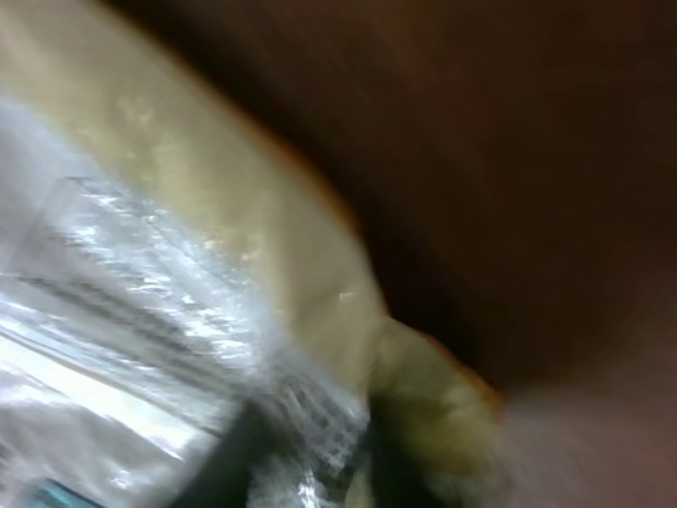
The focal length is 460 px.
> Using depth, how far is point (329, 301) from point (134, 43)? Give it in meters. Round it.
Somewhere around 0.06 meters.
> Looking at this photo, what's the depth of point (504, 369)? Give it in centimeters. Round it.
Depth: 9 centimeters.
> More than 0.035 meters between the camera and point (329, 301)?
yep
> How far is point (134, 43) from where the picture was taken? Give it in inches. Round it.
Its depth is about 3 inches.
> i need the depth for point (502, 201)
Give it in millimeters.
It's about 80 millimeters away.
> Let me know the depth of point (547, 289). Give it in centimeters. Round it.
Estimated at 8 centimeters.
